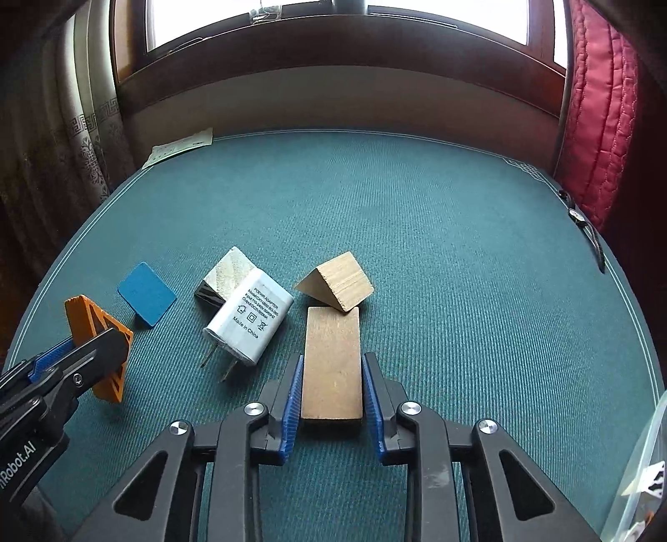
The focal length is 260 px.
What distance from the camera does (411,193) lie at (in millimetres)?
232

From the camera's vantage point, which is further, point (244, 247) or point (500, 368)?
point (244, 247)

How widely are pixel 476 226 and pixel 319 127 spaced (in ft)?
1.066

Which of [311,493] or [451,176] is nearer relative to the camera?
[311,493]

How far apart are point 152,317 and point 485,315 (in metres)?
0.220

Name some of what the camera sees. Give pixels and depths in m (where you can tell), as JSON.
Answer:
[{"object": "white power adapter", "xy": [248, 321], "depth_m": 0.119}, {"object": "clear plastic container", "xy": [639, 468]}, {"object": "wooden triangular block", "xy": [336, 286], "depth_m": 0.133}, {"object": "dark strap", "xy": [595, 243]}, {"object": "long wooden block", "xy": [332, 367], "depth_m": 0.113}, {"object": "red curtain", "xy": [600, 117]}]

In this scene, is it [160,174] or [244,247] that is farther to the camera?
[160,174]

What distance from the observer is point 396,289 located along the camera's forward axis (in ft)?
0.520

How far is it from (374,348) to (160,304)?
0.468 ft

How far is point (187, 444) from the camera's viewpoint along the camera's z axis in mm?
58

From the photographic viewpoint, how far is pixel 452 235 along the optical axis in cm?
19.3

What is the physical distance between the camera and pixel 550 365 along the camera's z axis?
0.119 meters

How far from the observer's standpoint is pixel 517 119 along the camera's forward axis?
0.316 metres

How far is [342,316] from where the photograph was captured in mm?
131

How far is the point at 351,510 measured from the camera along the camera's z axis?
8.3cm

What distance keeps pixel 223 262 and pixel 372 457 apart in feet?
0.423

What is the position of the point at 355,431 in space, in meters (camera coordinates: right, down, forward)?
(0.009, 0.065, 0.108)

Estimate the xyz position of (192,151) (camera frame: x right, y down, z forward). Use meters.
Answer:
(-0.249, -0.249, 0.348)
